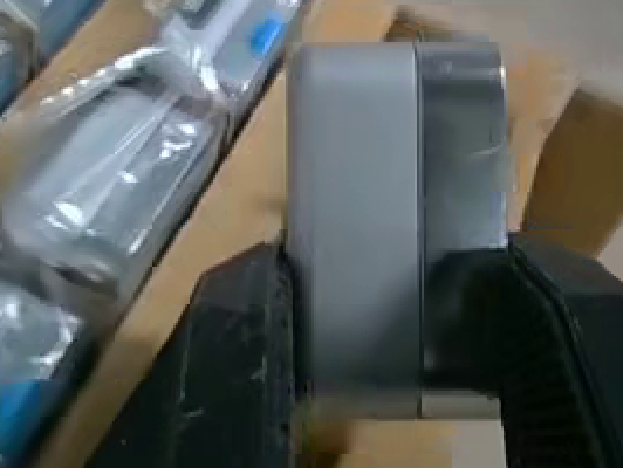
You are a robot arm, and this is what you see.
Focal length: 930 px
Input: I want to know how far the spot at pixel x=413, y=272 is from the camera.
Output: 3.8 inches
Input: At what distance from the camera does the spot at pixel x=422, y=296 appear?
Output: 3.8 inches
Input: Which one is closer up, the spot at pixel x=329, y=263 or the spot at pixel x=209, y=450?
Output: The spot at pixel x=209, y=450
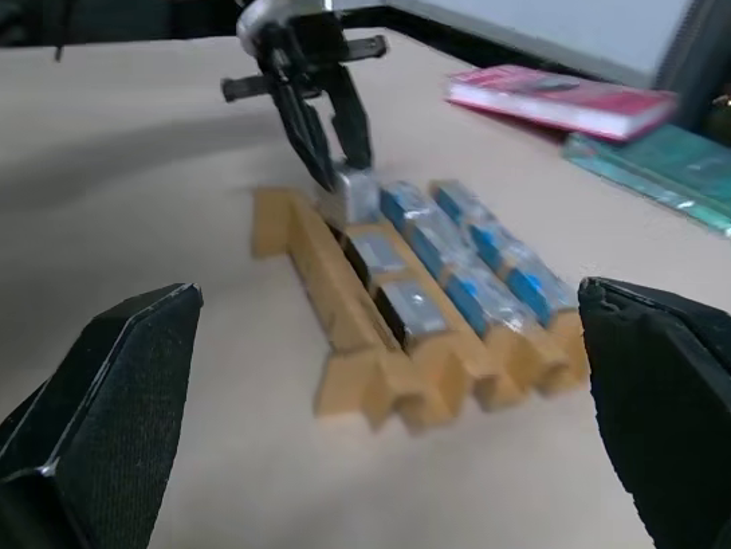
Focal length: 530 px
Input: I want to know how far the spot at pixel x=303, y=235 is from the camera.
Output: 12.8 inches
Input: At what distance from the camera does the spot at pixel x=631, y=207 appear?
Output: 21.1 inches
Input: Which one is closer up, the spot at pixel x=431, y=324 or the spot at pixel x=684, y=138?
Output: The spot at pixel x=431, y=324
